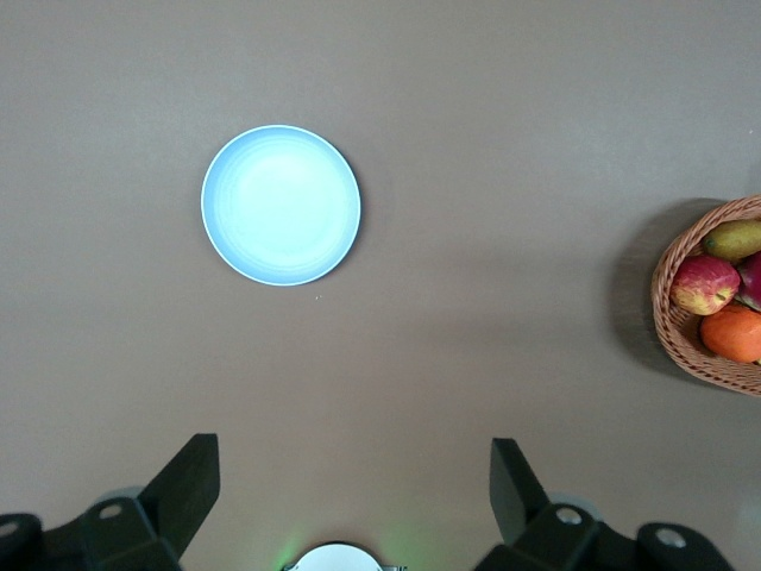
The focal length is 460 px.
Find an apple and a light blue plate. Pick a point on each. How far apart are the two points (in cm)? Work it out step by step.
Apple: pixel (706, 282), depth: about 55.0 cm
Light blue plate: pixel (281, 193), depth: about 59.2 cm
Offset in the image plane: about 53.4 cm
Depth offset = 59.2 - 55.0 = 4.2 cm
Total distance = sqrt(offset in the image plane^2 + depth offset^2) = sqrt(53.4^2 + 4.2^2) = 53.6 cm
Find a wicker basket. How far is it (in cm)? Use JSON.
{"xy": [674, 324], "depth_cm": 61.6}
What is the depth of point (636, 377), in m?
0.66
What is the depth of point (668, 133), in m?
0.59
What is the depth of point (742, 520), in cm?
71.3
